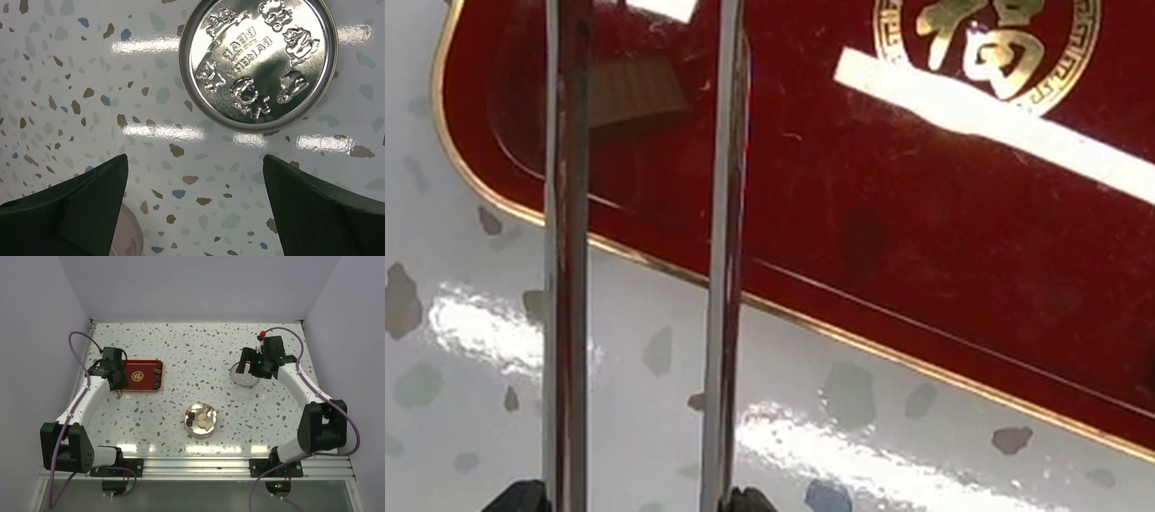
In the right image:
Should you shift left or right to be lined up with the red tray at (x=858, y=232)? To center on the red tray at (x=858, y=232), the arm must translate right.
Is the small brown chocolate at (x=626, y=97) left or right of the gripper, and by how much, in cm? The side offset from the fingertips to the small brown chocolate at (x=626, y=97) works out to 0.5 centimetres left.
Compute the distance along the gripper's forward axis from the finger tips to the red tray at (x=858, y=232). (in cm) Along the gripper's pointing direction, the red tray at (x=858, y=232) lies ahead of the fingertips by 9.9 centimetres.
How far does the hand have to reach forward to get level with the small brown chocolate at (x=626, y=97), in cm? Along the gripper's pointing direction, the small brown chocolate at (x=626, y=97) lies ahead of the fingertips by 10.2 centimetres.
